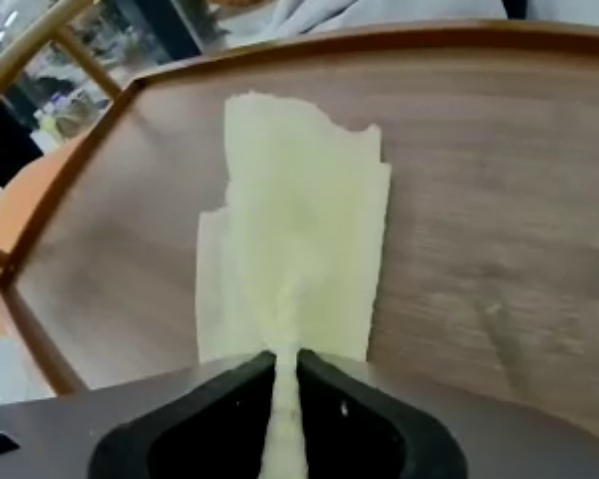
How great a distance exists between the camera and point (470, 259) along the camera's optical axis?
0.354 ft

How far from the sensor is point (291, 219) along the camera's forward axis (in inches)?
5.32

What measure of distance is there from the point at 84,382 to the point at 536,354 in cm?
21.4

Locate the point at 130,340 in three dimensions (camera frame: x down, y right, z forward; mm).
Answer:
(57, -90, 146)

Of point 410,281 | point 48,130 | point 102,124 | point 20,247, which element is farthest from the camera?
point 48,130

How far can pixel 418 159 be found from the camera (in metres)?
0.135

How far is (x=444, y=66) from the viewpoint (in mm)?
154

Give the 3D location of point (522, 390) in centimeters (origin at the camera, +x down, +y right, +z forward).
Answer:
(5.1, 7.3, 8.3)

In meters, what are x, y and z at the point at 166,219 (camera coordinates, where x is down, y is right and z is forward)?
(-0.012, -0.085, 0.180)

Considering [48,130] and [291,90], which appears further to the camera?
[48,130]

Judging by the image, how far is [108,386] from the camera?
0.137 m

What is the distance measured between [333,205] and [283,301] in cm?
4.9

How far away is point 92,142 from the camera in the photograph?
27.7cm

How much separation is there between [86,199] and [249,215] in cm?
19.9

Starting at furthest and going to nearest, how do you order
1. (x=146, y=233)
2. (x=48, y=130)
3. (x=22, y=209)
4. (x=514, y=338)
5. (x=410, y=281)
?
(x=48, y=130) > (x=22, y=209) > (x=146, y=233) > (x=410, y=281) > (x=514, y=338)

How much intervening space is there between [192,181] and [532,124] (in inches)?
7.75

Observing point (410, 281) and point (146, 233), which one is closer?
point (410, 281)

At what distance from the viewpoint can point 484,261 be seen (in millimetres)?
106

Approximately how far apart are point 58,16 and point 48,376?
336 millimetres

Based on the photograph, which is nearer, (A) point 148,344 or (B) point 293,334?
(B) point 293,334

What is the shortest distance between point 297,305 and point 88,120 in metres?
1.313

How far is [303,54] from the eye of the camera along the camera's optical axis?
20.3cm

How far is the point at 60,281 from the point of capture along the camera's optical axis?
0.195 metres
